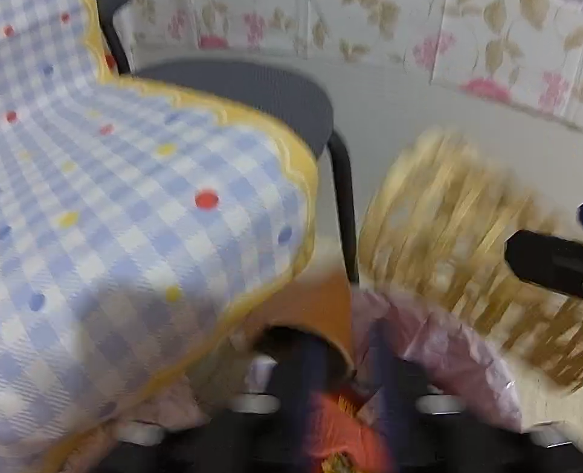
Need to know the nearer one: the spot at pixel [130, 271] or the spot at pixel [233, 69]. the spot at pixel [130, 271]
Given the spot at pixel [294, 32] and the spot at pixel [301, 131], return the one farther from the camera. the spot at pixel [294, 32]
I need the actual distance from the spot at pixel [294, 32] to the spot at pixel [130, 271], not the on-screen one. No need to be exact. 0.52 m
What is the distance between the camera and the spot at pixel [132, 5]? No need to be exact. 0.65 m
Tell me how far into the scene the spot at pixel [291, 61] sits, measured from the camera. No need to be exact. 0.60 m
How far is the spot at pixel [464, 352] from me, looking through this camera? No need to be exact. 0.36 m
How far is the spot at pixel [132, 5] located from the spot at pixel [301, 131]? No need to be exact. 0.67 m
